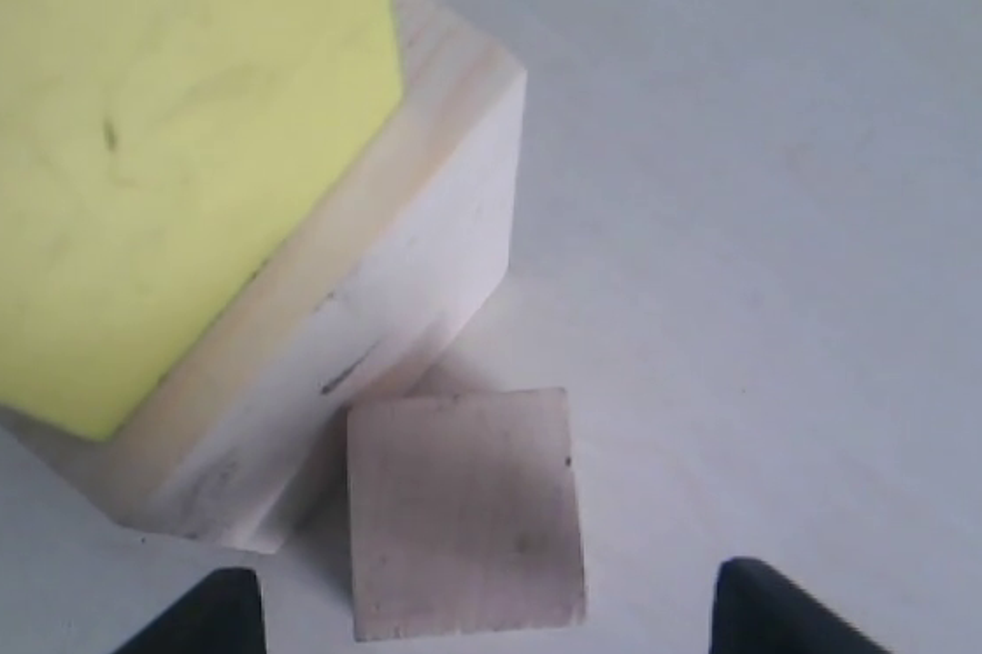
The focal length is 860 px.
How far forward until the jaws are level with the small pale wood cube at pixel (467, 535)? 0.025 meters
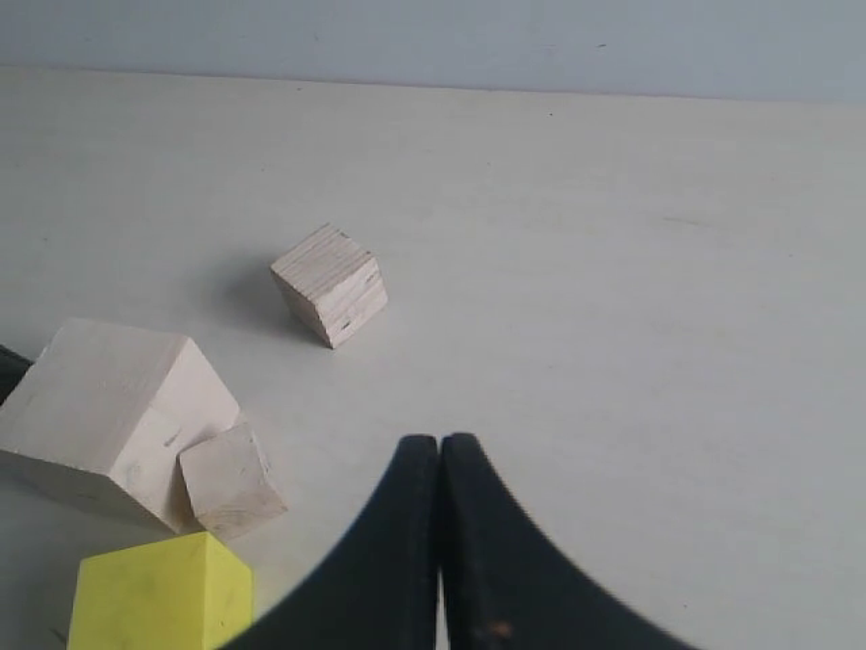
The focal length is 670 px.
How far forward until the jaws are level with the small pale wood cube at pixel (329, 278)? 0.288 meters
